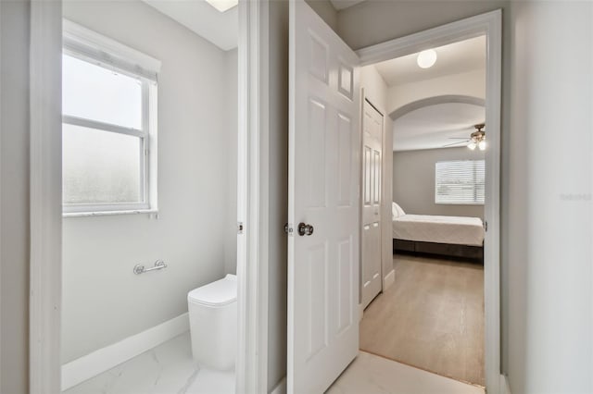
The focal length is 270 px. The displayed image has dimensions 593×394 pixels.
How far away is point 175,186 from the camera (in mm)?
2146

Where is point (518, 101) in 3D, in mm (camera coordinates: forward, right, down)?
(1221, 1016, -439)

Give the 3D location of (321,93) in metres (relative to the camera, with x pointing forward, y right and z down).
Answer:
(1.46, 0.14, -0.57)

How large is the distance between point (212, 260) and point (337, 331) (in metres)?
1.33

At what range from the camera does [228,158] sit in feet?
8.51

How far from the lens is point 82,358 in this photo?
5.24 feet

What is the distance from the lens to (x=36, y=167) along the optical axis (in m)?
0.65

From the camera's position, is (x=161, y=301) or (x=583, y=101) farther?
(x=161, y=301)

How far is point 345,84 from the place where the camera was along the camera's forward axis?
5.60ft

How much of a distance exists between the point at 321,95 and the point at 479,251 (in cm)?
473

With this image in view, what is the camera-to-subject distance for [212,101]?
2459 millimetres

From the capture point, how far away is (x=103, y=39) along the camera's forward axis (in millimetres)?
1677

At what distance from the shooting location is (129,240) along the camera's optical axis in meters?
1.85

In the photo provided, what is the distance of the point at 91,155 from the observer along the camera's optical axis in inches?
67.8

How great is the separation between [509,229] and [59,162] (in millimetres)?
1953

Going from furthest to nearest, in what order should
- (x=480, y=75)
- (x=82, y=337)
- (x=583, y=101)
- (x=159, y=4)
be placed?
(x=480, y=75), (x=159, y=4), (x=82, y=337), (x=583, y=101)

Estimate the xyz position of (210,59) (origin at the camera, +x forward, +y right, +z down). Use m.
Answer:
(2.44, -0.78, -1.26)

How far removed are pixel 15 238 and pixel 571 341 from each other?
132 centimetres

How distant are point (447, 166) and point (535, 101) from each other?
7.52 m

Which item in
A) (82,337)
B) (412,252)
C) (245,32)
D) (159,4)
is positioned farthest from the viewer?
(412,252)

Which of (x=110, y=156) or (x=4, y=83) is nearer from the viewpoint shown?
(x=4, y=83)

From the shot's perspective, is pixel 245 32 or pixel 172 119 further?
pixel 172 119

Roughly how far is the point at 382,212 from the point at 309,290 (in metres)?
2.05
